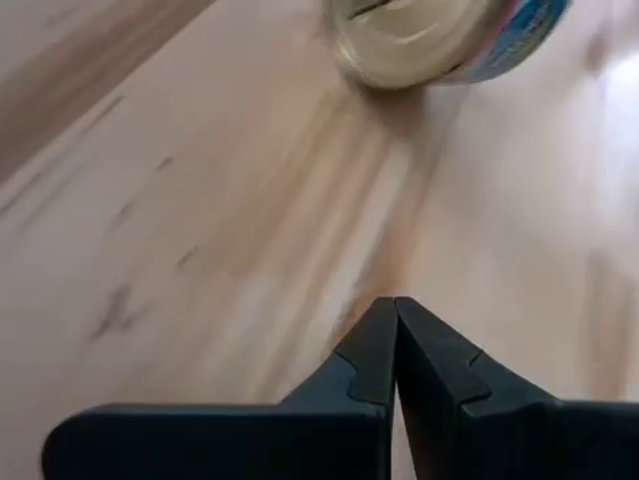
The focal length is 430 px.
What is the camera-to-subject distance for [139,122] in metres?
0.123

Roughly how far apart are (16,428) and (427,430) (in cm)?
8.0

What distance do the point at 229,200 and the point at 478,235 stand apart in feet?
0.302

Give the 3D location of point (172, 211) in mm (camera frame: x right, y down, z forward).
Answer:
(-38, -8, 118)

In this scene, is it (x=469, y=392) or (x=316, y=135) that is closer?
(x=469, y=392)

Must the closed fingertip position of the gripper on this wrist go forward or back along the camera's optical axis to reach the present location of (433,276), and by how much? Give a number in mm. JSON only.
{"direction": "forward", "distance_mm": 35}

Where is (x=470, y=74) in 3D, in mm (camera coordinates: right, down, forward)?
(51, -56, 142)

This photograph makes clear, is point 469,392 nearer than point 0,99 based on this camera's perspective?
Yes

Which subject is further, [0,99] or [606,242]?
[606,242]

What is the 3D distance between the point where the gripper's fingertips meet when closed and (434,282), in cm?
4.0

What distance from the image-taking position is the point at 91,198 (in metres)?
0.111

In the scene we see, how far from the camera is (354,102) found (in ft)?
0.520

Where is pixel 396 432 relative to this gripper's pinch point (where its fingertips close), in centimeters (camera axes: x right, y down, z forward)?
(0.1, 3.3, 1.0)

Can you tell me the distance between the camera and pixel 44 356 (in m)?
0.096

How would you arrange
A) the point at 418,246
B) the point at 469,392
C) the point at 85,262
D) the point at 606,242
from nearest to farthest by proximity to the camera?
the point at 469,392
the point at 85,262
the point at 418,246
the point at 606,242

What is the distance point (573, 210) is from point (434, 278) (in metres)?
0.094

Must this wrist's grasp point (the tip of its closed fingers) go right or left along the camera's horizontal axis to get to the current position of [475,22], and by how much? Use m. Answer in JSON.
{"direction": "right", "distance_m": 0.027}

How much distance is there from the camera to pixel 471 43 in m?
0.131

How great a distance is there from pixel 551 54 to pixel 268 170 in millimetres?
198

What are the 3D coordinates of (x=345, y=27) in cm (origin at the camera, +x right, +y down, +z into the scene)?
(1.0, -7.7, 15.7)

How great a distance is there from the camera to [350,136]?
15.2 centimetres

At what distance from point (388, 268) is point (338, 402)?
3.28 inches

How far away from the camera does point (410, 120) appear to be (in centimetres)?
16.7

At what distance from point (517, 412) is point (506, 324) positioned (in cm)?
11.7

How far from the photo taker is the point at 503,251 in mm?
161

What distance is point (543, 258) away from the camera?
0.552ft

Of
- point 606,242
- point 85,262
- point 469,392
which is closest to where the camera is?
point 469,392
